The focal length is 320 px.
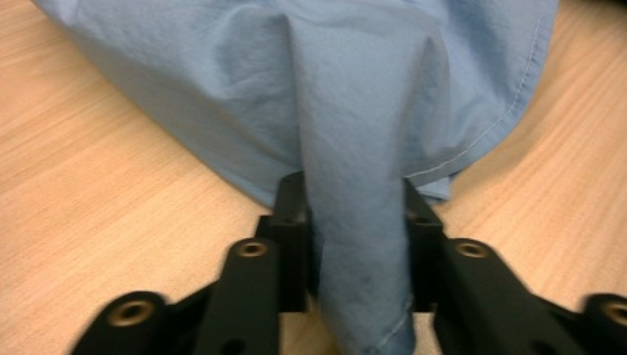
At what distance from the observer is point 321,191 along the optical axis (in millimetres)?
80

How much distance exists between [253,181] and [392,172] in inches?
1.70

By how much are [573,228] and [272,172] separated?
10.6 centimetres

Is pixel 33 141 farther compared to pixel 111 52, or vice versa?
pixel 33 141

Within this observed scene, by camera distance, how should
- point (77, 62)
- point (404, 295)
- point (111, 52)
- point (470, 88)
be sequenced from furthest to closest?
point (77, 62)
point (470, 88)
point (111, 52)
point (404, 295)

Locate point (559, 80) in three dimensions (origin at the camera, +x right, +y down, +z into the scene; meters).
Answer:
(0.116, -0.046, 0.150)

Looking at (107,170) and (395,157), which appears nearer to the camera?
(395,157)

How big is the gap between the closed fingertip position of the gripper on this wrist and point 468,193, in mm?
46

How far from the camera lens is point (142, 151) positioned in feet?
0.419

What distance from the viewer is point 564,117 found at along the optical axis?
137 mm

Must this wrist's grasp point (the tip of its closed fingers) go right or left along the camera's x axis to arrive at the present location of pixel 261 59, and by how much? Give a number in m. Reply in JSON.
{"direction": "left", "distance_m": 0.025}

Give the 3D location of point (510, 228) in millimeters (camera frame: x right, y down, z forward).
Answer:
(68, 18, 110)

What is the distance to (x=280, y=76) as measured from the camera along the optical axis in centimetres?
9.4

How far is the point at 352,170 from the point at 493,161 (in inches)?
2.78

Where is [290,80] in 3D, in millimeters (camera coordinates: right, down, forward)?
(-7, -28, 93)

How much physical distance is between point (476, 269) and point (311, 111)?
0.052 metres

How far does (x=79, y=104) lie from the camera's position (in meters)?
0.142

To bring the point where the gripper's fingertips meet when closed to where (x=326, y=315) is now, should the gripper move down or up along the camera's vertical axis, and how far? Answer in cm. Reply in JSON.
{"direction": "down", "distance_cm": 2.5}

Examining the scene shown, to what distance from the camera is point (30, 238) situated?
10.8 cm

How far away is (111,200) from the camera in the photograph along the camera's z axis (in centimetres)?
11.6

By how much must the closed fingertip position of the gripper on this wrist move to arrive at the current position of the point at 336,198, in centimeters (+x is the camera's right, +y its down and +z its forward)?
(-0.4, -0.2, -3.6)

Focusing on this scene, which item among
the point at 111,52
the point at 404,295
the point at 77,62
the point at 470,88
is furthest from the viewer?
the point at 77,62

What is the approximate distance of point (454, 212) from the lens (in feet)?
0.367

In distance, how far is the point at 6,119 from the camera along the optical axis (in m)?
0.137

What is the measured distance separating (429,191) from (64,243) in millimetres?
121

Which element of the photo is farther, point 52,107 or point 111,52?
point 52,107
